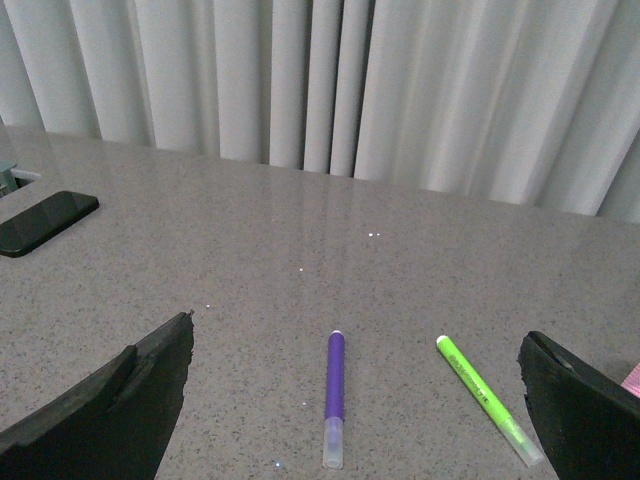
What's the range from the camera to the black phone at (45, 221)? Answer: roughly 54.0 centimeters
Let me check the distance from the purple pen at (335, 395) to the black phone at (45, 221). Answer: roughly 46.6 centimeters
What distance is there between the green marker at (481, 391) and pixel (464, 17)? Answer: roughly 52.6 centimeters
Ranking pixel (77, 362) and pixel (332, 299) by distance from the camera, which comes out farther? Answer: pixel (332, 299)
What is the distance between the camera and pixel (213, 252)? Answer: roughly 51.9 centimeters
